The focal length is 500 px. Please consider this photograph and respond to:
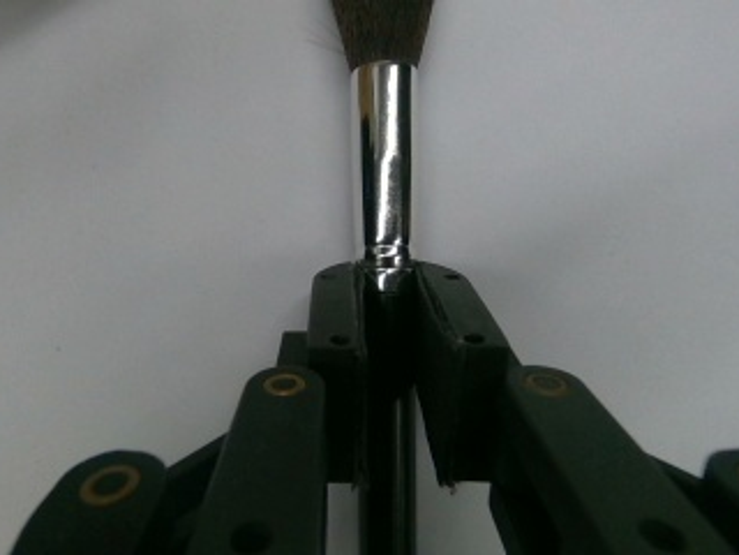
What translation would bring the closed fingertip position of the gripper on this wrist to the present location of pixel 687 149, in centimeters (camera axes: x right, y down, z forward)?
(6.6, -3.4, 0.0)

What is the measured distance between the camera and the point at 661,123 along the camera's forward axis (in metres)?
0.113

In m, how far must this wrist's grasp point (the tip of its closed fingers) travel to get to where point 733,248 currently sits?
0.077

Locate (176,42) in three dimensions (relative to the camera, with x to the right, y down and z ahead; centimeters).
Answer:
(-4.2, -5.1, 10.6)

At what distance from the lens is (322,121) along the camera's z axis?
10.8 centimetres

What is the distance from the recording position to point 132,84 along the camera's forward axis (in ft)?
0.346

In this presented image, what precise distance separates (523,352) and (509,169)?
39mm

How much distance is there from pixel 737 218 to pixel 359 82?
88 millimetres

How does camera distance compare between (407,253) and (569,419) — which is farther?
(407,253)

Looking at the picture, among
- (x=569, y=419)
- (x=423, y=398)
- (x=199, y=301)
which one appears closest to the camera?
(x=569, y=419)

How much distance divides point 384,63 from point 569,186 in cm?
5.0

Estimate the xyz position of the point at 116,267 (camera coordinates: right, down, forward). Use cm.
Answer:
(-5.5, -0.2, 10.4)

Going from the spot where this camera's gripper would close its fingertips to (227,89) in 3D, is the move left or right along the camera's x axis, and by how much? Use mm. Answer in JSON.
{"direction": "left", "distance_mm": 34}

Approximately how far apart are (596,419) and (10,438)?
0.370ft

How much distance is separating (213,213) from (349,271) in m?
0.036

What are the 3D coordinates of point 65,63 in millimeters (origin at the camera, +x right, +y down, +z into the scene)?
(-67, -47, 104)

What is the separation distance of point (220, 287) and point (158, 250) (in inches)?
0.62

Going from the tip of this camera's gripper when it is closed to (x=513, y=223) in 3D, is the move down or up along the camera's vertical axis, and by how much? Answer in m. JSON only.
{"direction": "up", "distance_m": 0.018}

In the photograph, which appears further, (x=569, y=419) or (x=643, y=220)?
(x=643, y=220)

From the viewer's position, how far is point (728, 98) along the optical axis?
4.49 inches

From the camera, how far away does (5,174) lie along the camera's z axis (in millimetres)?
103

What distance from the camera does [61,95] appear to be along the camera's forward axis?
10.4 cm

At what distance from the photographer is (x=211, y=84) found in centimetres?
10.6

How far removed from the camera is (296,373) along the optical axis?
0.225ft

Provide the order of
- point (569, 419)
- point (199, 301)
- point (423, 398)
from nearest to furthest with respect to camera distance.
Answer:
point (569, 419) < point (423, 398) < point (199, 301)

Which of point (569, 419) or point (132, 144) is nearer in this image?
point (569, 419)

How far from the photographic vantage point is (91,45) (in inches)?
4.13
